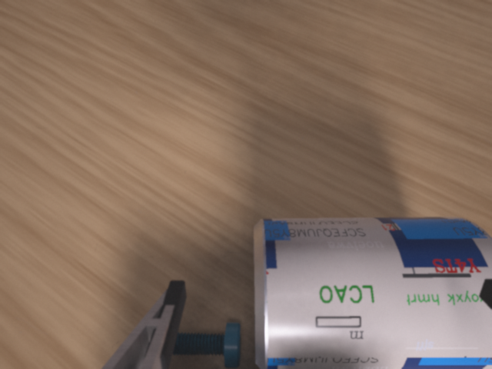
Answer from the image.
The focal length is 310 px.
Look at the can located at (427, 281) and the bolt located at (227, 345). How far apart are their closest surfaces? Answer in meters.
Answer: 0.008 metres
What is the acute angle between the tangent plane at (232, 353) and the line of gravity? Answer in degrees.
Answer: 70°
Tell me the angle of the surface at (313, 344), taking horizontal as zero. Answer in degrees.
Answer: 40°
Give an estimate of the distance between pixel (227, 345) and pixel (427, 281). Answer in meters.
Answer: 0.102 metres
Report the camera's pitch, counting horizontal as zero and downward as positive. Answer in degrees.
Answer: 64°
